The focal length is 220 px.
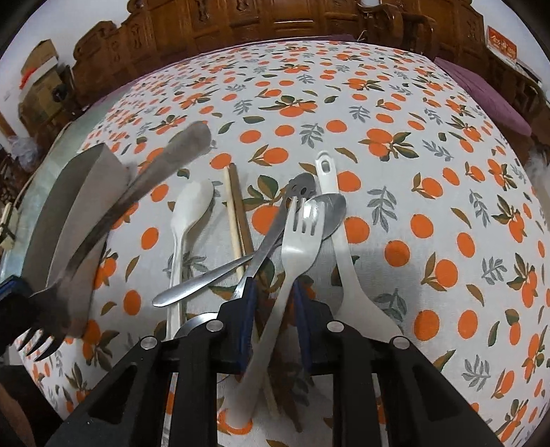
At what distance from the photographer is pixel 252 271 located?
0.133m

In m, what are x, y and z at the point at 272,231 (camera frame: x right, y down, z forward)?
(-0.002, 0.005, 0.146)

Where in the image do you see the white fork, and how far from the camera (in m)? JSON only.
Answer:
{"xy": [301, 241], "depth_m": 0.137}

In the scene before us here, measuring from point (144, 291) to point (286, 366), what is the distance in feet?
0.386

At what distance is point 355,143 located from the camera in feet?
0.598

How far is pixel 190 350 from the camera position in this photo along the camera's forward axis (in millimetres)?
61

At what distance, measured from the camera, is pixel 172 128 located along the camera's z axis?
246mm

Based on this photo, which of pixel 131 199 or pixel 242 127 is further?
pixel 242 127

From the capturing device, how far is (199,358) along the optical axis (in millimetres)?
59

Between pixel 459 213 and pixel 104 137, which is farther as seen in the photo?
pixel 104 137

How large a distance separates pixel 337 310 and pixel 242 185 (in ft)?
0.389

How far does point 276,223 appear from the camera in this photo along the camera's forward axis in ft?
0.487

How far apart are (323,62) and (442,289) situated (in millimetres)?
383

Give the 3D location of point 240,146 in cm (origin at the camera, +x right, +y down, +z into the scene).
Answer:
(-3.4, -7.5, 20.0)

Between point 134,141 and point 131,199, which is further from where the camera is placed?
point 134,141

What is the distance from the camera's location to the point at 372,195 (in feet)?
0.502

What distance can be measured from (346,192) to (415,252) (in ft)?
0.223

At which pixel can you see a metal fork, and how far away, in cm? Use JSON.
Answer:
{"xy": [135, 191], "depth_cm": 8.6}

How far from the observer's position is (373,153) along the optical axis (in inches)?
6.84
